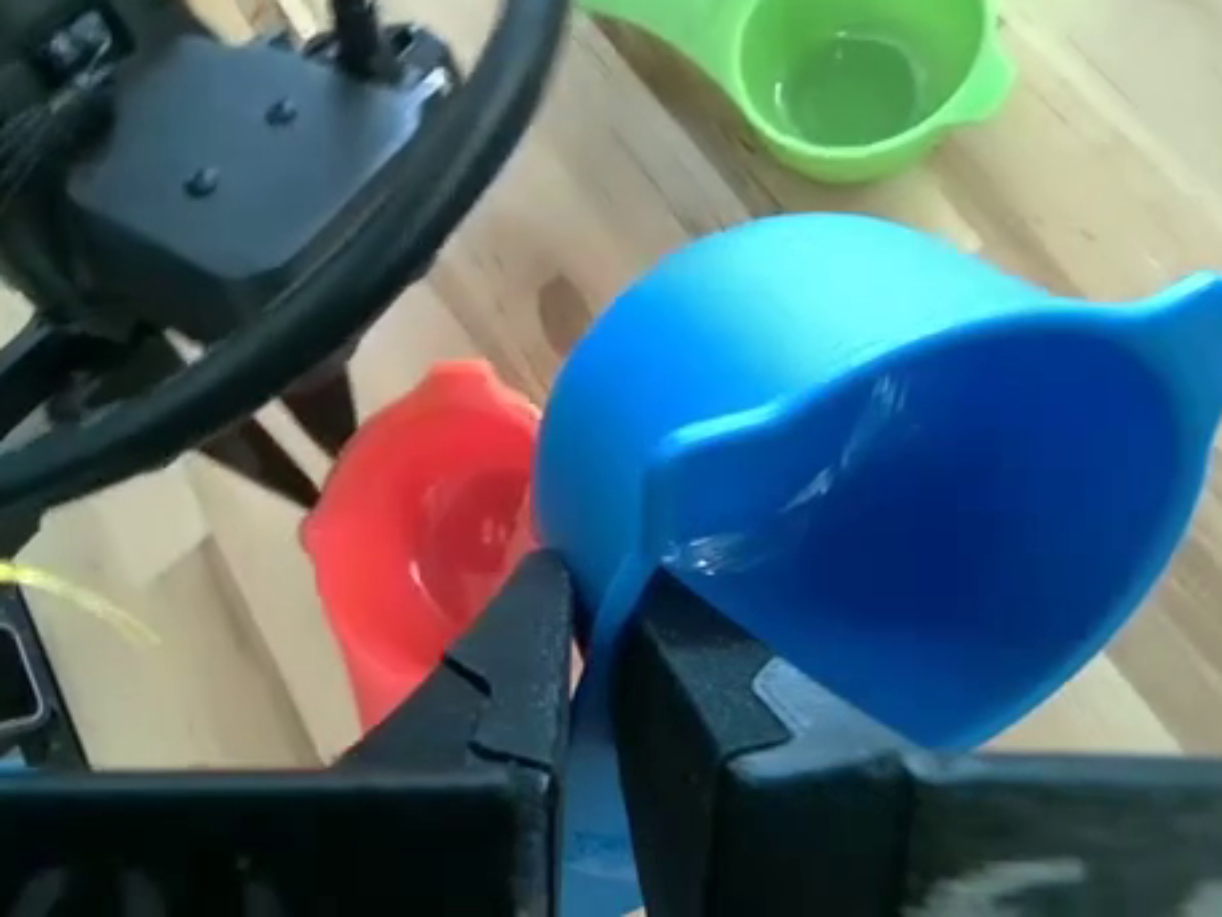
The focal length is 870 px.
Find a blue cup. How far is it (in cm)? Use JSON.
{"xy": [875, 437], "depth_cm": 13.8}
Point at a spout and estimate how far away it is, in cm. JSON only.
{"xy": [1196, 332], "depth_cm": 8.8}
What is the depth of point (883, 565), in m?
0.137
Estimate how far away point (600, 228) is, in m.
0.288
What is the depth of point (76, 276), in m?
0.165
